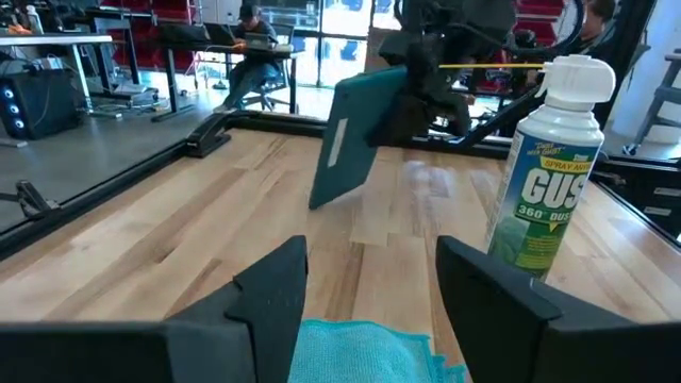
Q: Does reaching the spray can at pixel (x=557, y=144) mean moving the hand left or right? Answer in a sentence.
A: Relative to the end effector, the spray can at pixel (x=557, y=144) falls on the right.
Q: What is the depth gap between the gripper fingertips and the microfiber cloth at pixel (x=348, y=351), along the approach direction only, in cm? No need to be exact. Answer in a sentence.
A: Only counting the approach direction, the microfiber cloth is forward of the fingertip plane by 11cm.
Q: tcp to the spray can at pixel (x=557, y=144) along the approach axis, how far
(in cm) No need to be exact. Answer in a sentence.
A: Looking down the gripper's axis, the fingertips are behind the spray can at pixel (x=557, y=144) by 17cm.
